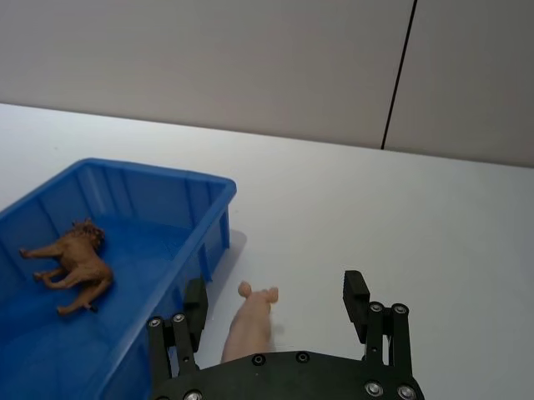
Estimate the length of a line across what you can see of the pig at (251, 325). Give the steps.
True span ≈ 2.7 cm
Endpoints: (232, 322), (271, 329)
Apparent span = √((271 − 232)² + (329 − 322)²) = 40 px
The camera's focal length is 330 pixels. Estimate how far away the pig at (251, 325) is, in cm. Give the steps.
Distance from the camera = focal length × true span / apparent span = 330 × 2.7 / 40 = 22.3 cm
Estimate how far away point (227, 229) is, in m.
0.323
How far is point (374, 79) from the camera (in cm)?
48.0
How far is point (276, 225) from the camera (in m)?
0.372
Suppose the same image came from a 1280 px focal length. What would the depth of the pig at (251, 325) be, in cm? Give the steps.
Distance from the camera = focal length × true span / apparent span = 1280 × 2.7 / 40 = 86.4 cm
